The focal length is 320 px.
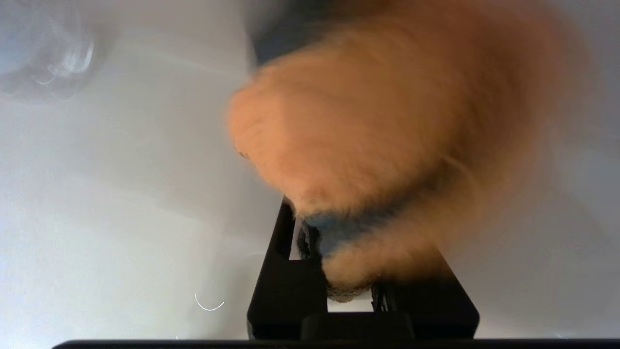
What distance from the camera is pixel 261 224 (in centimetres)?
21.8

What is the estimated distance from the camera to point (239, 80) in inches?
9.64

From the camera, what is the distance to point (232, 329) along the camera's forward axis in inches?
8.51

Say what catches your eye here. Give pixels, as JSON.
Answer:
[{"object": "fluffy towel", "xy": [367, 140]}]
